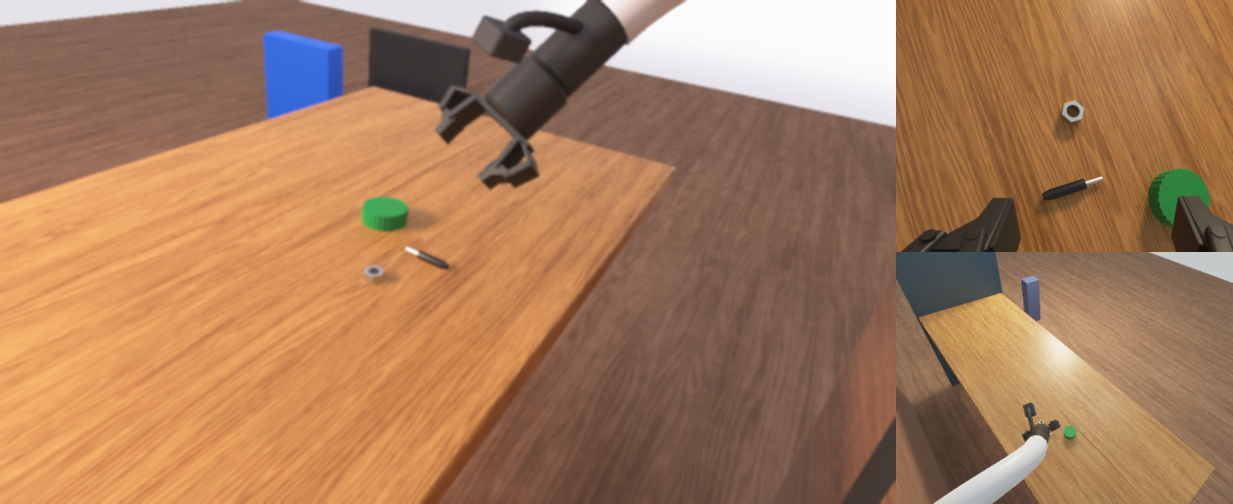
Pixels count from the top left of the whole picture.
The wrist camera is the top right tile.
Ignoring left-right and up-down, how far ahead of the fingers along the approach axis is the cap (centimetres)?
10.9 cm from the fingertips.
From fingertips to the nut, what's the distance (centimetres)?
The nut is 15.3 cm away.
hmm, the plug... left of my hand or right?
Left!
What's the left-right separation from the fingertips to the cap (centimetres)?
Something like 7.3 cm right.
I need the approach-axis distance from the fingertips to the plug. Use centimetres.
Looks like 9.5 cm.
